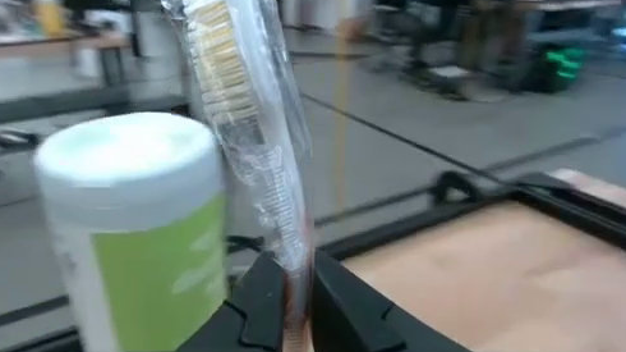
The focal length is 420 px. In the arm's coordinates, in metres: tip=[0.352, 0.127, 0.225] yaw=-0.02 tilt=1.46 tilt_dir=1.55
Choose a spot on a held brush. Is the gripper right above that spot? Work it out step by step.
Held brush: pixel (274, 114)
Where the gripper would land: (294, 267)
Offset right in the picture ≈ -0.008 m
Offset up in the picture ≈ -0.004 m
Picture right, in the arm's axes = (cos(yaw), sin(yaw)) = (cos(-0.02), sin(-0.02)) = (1.000, -0.020)
Picture up, in the arm's axes = (-sin(yaw), cos(yaw)) = (0.020, 1.000)
Move = offset right × picture right + offset up × picture up = -0.008 × (1.000, -0.020) + (-0.004) × (0.020, 1.000) = (-0.008, -0.004) m
Target = tip + move = (0.352, 0.127) + (-0.008, -0.004) = (0.344, 0.123) m
Length of the move = √((-0.008)² + (-0.004)²) = 0.009 m
Lined up (within 0.02 m)? 0.009 < 0.02, so yes
